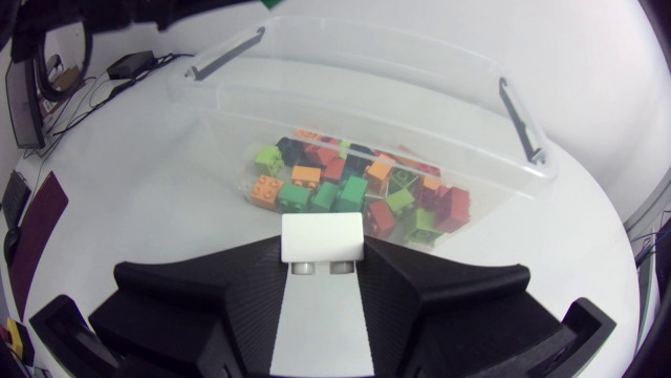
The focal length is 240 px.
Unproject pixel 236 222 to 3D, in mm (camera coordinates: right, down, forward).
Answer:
(-106, 54, 266)

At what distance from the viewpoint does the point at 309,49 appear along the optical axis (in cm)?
26.1

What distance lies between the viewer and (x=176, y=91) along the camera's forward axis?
14.0 cm

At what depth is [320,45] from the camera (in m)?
0.25

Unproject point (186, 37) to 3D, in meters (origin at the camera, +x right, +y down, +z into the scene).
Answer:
(-0.451, -0.450, 0.574)

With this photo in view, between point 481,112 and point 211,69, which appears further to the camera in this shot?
point 481,112

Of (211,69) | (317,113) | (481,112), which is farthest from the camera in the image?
(481,112)

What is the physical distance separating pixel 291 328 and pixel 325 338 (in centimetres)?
3.4

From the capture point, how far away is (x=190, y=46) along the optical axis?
0.60m

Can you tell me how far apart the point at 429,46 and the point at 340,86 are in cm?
12.1

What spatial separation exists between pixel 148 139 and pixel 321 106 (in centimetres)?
42.5

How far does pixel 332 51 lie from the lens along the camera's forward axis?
256 millimetres

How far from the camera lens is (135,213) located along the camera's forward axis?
26.3 centimetres

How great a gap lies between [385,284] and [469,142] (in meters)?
0.08

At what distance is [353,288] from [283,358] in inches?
3.98

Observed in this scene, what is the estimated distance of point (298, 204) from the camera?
9.37 inches

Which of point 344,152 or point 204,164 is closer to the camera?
point 344,152

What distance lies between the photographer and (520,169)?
92 millimetres

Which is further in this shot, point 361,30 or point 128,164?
point 128,164

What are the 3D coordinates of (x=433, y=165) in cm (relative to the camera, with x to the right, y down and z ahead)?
(5.4, -0.6, 11.1)

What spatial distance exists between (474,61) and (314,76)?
19.6 cm

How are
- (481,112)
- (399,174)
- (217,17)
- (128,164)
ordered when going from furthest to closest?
(217,17), (128,164), (481,112), (399,174)

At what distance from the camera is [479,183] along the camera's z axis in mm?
125
